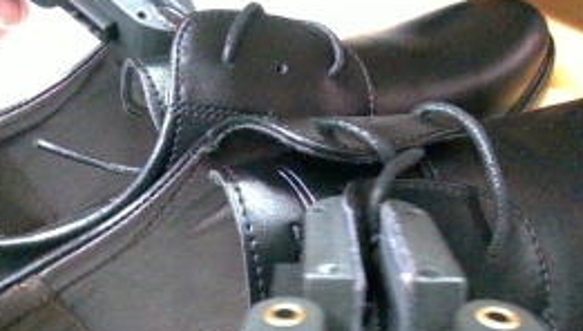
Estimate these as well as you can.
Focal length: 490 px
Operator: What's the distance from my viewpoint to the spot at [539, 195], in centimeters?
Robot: 12.8 cm
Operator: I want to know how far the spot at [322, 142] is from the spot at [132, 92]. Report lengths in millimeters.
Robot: 94 mm
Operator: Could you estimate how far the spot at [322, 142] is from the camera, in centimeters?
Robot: 11.0 cm
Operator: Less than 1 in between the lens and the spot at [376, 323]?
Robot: nope
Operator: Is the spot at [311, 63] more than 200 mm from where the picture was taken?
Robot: nope
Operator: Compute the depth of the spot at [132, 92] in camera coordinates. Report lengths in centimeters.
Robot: 17.6 cm
